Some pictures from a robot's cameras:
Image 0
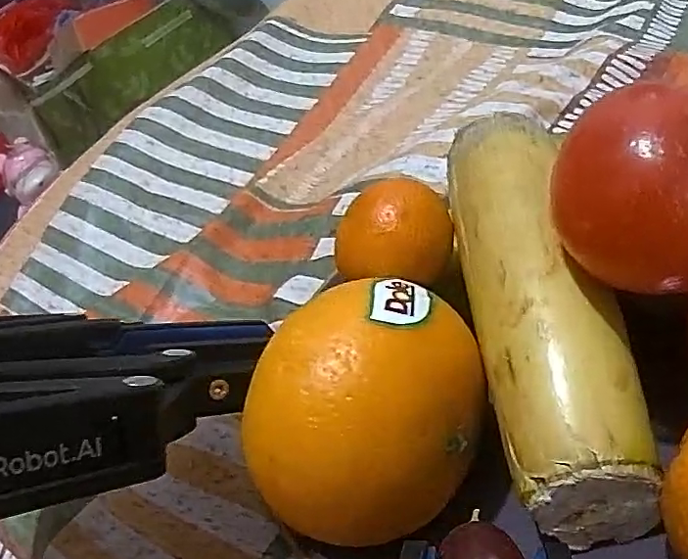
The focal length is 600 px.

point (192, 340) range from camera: 159mm.
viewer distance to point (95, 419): 95mm.
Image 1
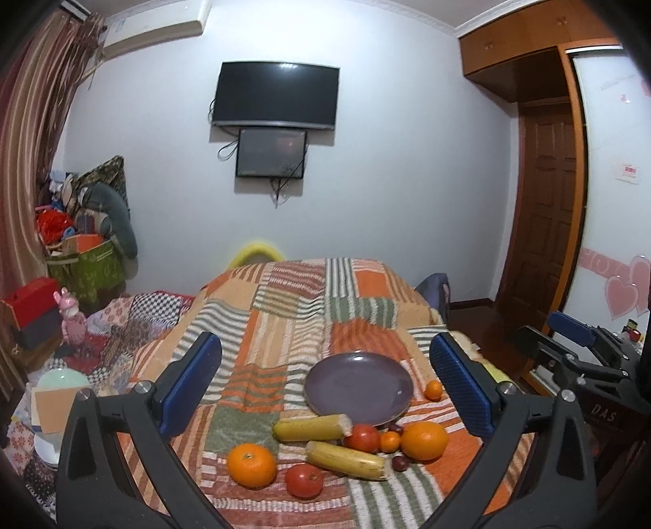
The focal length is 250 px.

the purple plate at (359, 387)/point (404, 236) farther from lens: Point (404, 236).
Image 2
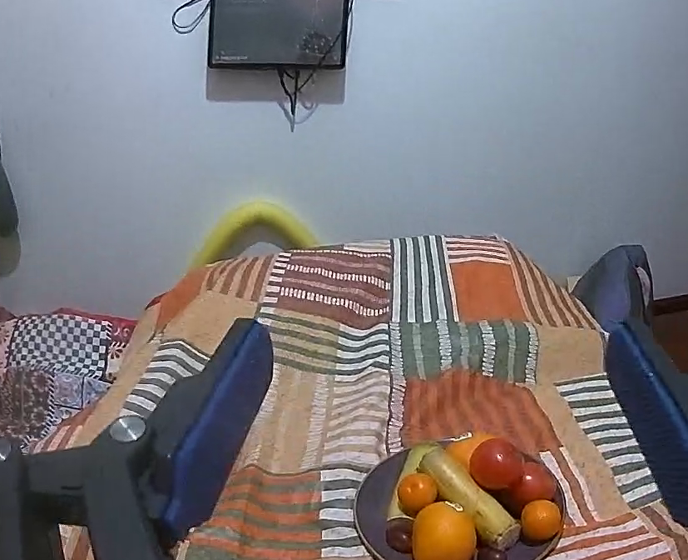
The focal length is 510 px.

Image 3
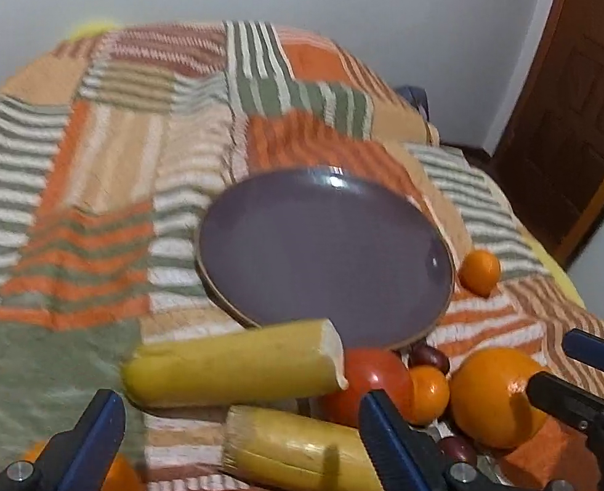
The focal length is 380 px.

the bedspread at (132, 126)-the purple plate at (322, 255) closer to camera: The purple plate.
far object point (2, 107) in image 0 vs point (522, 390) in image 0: Point (2, 107) in image 0.
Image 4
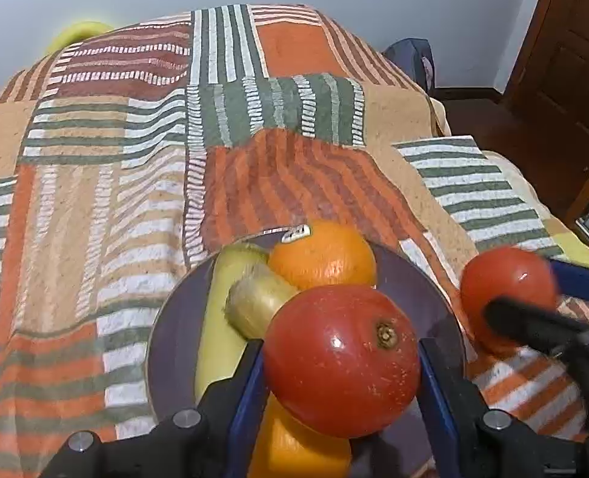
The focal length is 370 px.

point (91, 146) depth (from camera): 354mm.
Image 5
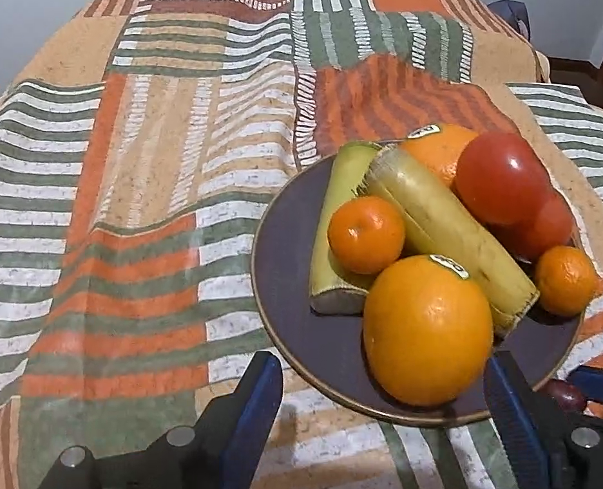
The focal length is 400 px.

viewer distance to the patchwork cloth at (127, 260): 237mm.
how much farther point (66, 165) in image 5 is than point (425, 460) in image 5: 132mm.
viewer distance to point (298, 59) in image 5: 371mm.
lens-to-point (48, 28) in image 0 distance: 1425mm.
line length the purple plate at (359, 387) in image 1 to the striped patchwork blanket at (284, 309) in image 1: 317mm.
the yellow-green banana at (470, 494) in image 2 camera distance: 407mm.
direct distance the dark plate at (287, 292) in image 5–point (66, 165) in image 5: 226mm.
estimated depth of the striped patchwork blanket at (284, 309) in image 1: 659mm.
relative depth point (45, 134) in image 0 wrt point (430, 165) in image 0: 1316mm.
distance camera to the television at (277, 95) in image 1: 1195mm.
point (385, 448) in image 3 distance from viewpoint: 80mm.
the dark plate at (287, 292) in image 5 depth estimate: 207mm.
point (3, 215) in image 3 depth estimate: 246mm.
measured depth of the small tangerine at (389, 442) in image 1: 276mm.
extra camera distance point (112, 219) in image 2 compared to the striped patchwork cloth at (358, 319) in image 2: 748mm.
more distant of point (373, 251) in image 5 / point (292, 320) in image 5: Point (292, 320) in image 5.
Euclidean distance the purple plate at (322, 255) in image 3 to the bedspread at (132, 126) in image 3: 273mm.
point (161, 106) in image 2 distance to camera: 1407mm.
